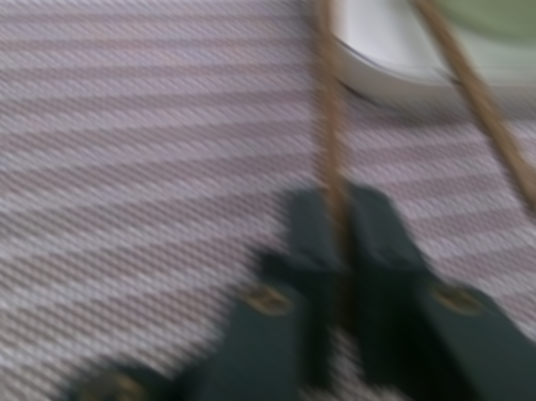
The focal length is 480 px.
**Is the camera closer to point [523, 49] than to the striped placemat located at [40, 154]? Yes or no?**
no

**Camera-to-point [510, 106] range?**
around 0.162 m

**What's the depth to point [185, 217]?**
around 0.125 m

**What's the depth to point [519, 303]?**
around 0.123 m

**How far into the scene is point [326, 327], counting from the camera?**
around 0.078 m

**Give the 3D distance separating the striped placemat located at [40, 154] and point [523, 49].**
around 0.170 m

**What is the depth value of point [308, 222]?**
around 0.093 m

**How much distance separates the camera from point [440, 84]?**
around 0.139 m

